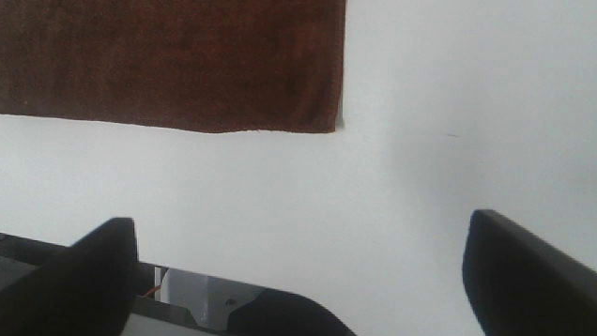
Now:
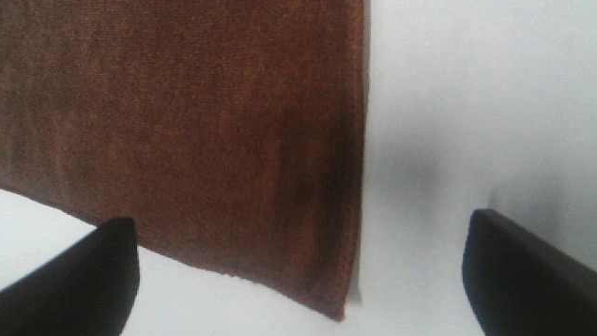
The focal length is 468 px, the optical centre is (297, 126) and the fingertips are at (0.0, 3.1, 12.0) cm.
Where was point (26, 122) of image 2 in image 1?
[72, 54]
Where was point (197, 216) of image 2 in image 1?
[225, 95]
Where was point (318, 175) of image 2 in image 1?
[316, 46]
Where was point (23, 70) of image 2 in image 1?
[74, 13]
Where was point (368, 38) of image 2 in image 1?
out of view
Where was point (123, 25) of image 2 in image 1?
out of view
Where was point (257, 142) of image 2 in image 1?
[273, 32]
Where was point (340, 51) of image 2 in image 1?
out of view
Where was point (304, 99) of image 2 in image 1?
out of view
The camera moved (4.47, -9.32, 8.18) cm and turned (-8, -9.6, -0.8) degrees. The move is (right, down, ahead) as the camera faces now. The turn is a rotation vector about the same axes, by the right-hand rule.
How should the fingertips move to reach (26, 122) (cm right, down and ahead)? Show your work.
In image 1: (72, 54)
Lens distortion: small
Without the rotation = (72, 54) rotated by (8, 9.6, 0.8) degrees = (158, -11)
Disparity in y = -11 - 122 = -133 px
Pixels from centre = -11 - 126 = -137 px
Depth = (focal length * move down - pixels from centre * move ahead) / disparity = (468 * (-9.32) - (-137) * 8.18) / (-133) = (-4361.76 - (-1120.66)) / (-133) = -3241.1 / (-133) = 24.4 cm
Right of the camera ≈ -13.9 cm
Down from the camera ≈ -0.2 cm
Offset = (right, down, depth) - fingertips = (-13.9, -0.2, 24.4) - (0.0, 3.1, 12.0) = (-13.9, -3.3, 12.4) cm
Would closing now pinch that exact spot? no
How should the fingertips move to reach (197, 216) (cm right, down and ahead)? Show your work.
In image 1: (225, 95)
Lens distortion: small
Without the rotation = (225, 95) rotated by (8, 9.6, 0.8) degrees = (304, 28)
Disparity in y = 28 - 216 = -188 px
Pixels from centre = 28 - 126 = -98 px
Depth = (focal length * move down - pixels from centre * move ahead) / disparity = (468 * (-9.32) - (-98) * 8.18) / (-188) = (-4361.76 - (-801.64)) / (-188) = -3560.12 / (-188) = 18.9 cm
Right of the camera = (x - centre x) * depth / focal length = (197 - 297) * 18.9 / 468 = -4.0 cm
Down from the camera = (y - centre y) * depth / focal length = (216 - 126) * 18.9 / 468 = 3.6 cm
Offset = (right, down, depth) - fingertips = (-4.0, 3.6, 18.9) - (0.0, 3.1, 12.0) = (-4.0, 0.5, 6.9) cm
Would closing now pinch that exact spot? no
